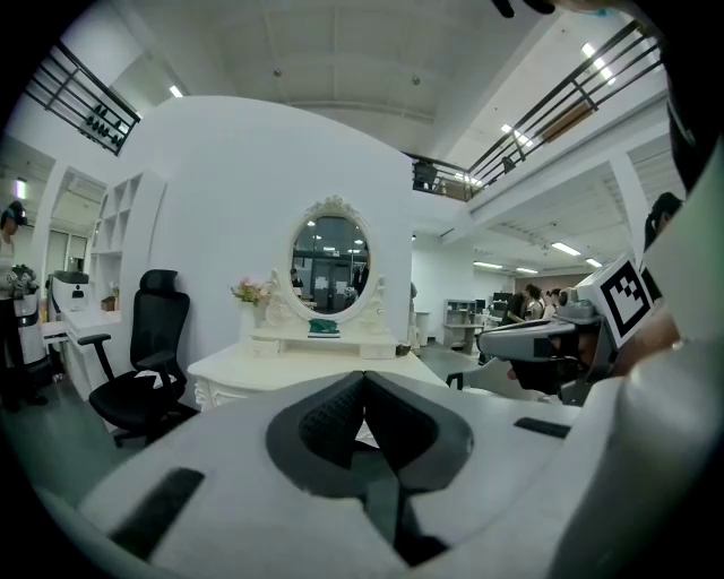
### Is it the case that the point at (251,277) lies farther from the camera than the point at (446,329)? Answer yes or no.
no

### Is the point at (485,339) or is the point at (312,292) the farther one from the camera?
the point at (312,292)

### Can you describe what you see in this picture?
A gripper is in front of a white vanity table with an ornate oval mirror and a vase of flowers, with a black office chair to the left, people in the background and railed upper levels above.

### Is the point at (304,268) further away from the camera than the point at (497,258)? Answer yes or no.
no

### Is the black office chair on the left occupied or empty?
No one is sitting in the black office chair.

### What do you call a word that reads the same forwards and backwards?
A palindrome

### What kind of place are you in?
I'm in a large, bright indoor space with white walls and a railed upper level.

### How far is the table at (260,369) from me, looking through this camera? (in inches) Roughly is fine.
23 inches

